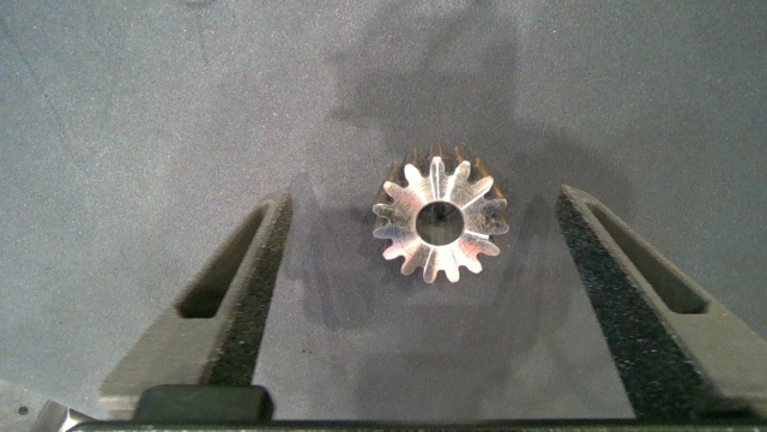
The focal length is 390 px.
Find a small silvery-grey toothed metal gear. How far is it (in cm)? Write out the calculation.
Pixel: (440, 192)
Edges: (382, 189), (490, 237)
Size in the image = √((490 − 382)² + (237 − 189)²) = 118 px
Physical size ≈ 3.4 cm
Distance from the camera = focal length × physical size / size in the image = 390 × 3.4 / 118 = 11.2 cm
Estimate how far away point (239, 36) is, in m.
0.130
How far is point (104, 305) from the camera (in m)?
0.178
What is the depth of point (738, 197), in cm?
13.6
